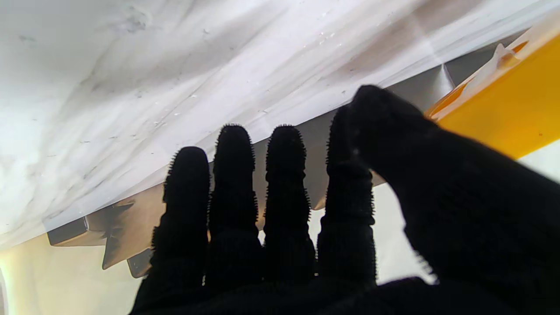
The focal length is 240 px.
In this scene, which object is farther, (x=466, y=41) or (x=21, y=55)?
(x=466, y=41)

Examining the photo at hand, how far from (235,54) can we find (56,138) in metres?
0.145

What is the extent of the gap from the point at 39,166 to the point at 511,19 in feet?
2.111

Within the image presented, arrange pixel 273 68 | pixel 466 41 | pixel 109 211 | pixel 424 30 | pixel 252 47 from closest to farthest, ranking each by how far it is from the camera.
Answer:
pixel 252 47
pixel 273 68
pixel 424 30
pixel 466 41
pixel 109 211

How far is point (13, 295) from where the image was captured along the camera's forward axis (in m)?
0.508

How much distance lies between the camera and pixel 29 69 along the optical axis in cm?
10.6

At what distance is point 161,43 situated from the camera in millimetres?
125

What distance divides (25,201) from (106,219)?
27.9 cm

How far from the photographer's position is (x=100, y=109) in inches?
6.30

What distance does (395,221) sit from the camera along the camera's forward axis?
0.481 meters

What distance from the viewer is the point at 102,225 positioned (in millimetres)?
520

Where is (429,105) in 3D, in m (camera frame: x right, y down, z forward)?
(0.317, -0.112, 0.501)

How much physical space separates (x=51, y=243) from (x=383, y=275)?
2.343 feet

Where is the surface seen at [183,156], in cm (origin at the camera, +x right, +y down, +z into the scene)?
(-3.9, -0.1, 9.8)

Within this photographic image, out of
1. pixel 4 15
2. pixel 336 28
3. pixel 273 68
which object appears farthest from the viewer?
pixel 273 68

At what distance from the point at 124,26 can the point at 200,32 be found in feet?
0.120

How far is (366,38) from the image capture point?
0.738ft

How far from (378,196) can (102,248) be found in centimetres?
59.8

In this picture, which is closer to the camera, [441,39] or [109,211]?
[441,39]

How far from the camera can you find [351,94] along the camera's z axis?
1.438ft

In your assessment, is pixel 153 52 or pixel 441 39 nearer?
pixel 153 52

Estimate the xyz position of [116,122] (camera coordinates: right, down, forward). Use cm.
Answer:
(-12.7, -2.8, 18.6)

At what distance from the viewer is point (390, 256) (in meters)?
0.470
